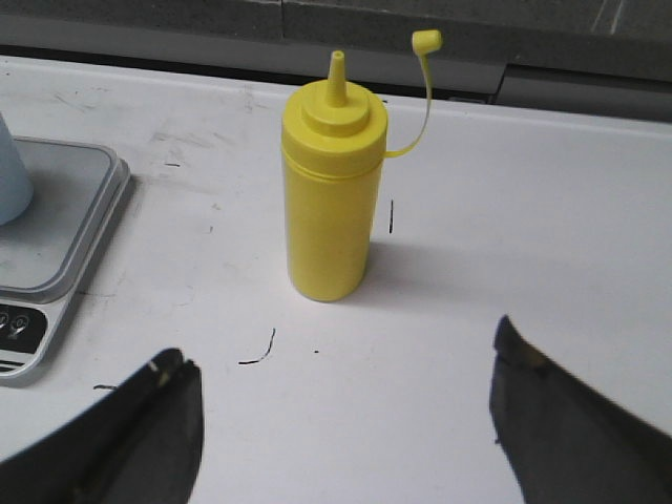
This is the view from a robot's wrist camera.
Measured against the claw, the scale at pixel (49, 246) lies left.
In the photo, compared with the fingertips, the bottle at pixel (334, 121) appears higher.
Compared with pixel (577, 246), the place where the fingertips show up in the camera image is lower.
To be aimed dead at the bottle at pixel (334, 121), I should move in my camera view up.
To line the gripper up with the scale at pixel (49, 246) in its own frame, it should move 8.4 inches to the left and 2.7 inches down.
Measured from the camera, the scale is 15.1 inches away.
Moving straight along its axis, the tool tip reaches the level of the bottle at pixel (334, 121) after 7.1 inches.
